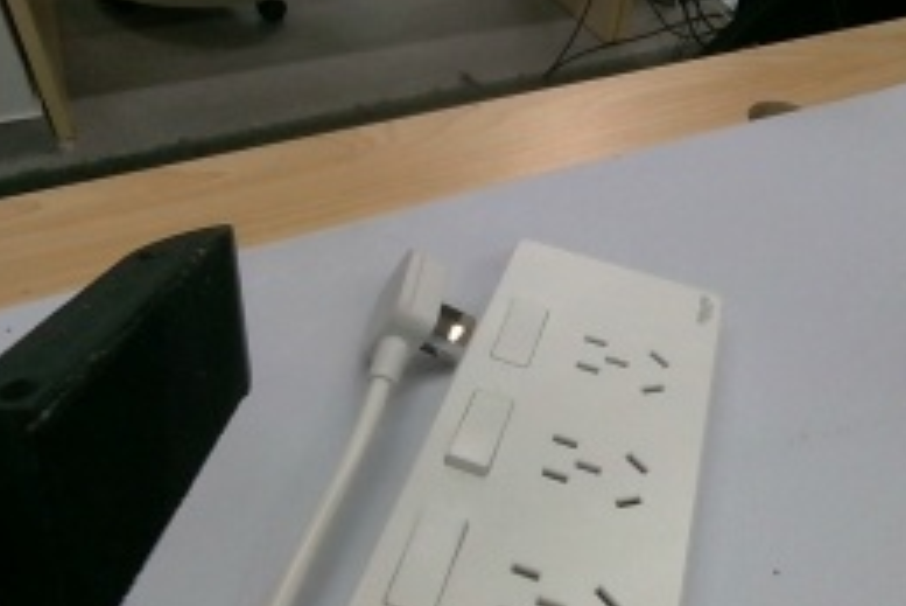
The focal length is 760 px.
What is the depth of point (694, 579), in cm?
23.7
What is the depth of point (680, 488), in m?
0.23
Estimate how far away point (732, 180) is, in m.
0.40
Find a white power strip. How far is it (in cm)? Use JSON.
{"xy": [533, 541], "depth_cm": 21.6}
